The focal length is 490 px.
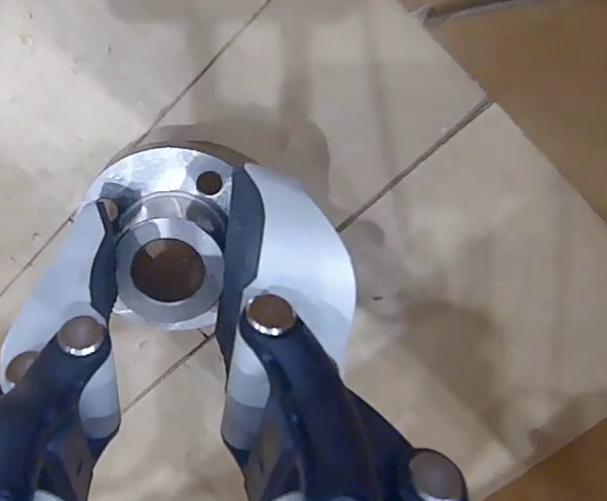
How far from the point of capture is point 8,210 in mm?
143

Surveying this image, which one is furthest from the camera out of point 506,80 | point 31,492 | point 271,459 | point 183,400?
point 183,400

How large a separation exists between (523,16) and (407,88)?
48 millimetres

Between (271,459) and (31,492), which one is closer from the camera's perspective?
(31,492)

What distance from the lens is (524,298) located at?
0.176 meters

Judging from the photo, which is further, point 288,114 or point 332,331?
point 288,114

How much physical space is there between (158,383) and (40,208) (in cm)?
7.4

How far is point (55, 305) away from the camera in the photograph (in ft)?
0.297

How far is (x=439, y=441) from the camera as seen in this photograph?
197 mm

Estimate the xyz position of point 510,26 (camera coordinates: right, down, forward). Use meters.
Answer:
(0.041, -0.044, 0.104)

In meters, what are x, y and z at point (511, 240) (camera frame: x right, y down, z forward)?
(0.061, -0.002, 0.167)

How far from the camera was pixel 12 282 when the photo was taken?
153mm

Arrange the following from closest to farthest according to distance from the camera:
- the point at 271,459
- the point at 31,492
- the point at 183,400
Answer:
the point at 31,492, the point at 271,459, the point at 183,400

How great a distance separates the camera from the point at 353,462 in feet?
0.246

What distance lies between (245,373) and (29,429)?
35 mm

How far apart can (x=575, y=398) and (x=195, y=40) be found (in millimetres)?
171

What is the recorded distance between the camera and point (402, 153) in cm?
15.2

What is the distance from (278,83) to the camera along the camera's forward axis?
0.139 metres

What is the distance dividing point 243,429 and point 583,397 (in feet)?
0.479

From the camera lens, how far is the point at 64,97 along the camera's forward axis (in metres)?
0.132

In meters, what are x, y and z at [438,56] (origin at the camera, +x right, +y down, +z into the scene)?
(0.037, -0.052, 0.142)

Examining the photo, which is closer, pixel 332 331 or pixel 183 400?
pixel 332 331
